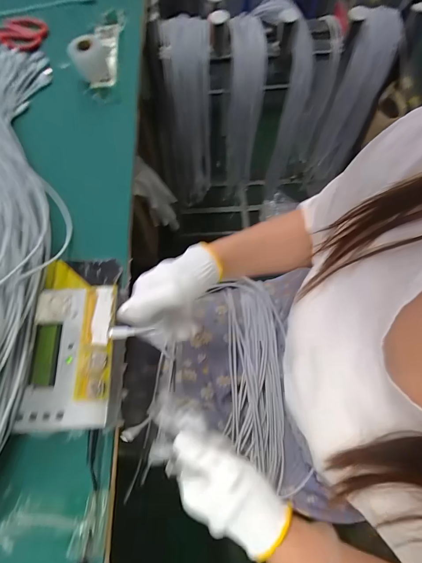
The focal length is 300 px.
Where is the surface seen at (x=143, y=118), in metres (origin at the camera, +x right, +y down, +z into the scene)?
(-0.182, -0.441, 0.813)

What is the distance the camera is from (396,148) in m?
0.24

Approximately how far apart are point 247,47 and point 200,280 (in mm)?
643

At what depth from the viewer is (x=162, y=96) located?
0.74 m

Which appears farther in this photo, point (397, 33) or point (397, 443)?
point (397, 33)

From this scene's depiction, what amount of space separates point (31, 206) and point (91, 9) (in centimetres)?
38.6

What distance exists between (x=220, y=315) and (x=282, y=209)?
2.671 feet

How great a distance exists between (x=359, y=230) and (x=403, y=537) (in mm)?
226

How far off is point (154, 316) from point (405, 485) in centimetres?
25.1

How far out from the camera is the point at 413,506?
19.6 cm

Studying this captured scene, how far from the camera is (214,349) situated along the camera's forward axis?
0.49 metres

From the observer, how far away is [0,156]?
37.5 cm

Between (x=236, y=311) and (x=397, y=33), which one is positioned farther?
(x=397, y=33)

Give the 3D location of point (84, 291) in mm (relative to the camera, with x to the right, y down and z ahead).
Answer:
(-142, 11, 335)

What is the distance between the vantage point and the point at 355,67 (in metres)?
0.64

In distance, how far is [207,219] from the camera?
1.22 m

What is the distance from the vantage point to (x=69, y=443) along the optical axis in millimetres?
296

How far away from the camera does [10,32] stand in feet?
1.64

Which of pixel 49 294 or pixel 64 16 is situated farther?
pixel 64 16

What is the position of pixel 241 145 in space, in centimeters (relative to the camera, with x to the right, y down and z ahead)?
(10.4, -46.8, 103.5)

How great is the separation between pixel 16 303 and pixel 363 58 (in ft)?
2.58

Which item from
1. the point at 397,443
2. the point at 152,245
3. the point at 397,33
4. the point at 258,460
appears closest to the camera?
the point at 397,443

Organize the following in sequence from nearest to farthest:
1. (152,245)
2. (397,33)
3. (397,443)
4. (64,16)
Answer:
1. (397,443)
2. (64,16)
3. (397,33)
4. (152,245)
